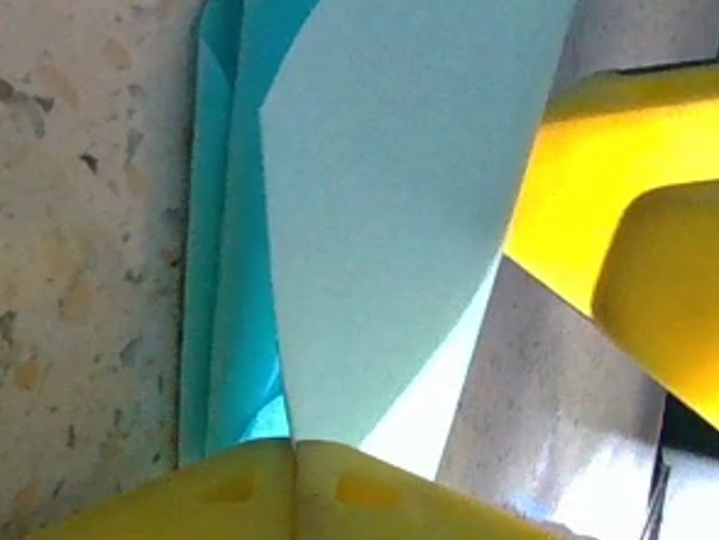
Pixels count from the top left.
est. distance the point at (309, 172) to the paper at (416, 28) (centimetres) = 1.9
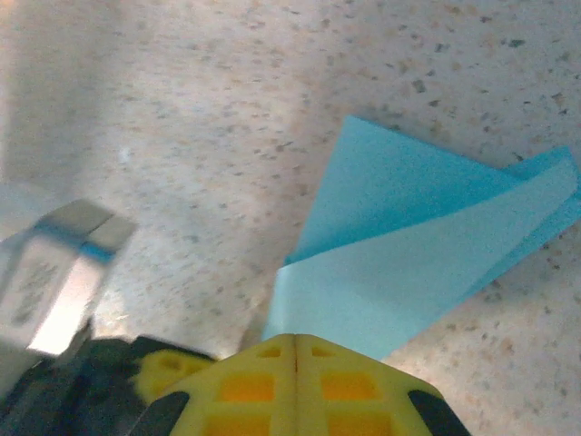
est. distance the point at (556, 160) to the paper at (427, 237) (centimetres) = 4.2
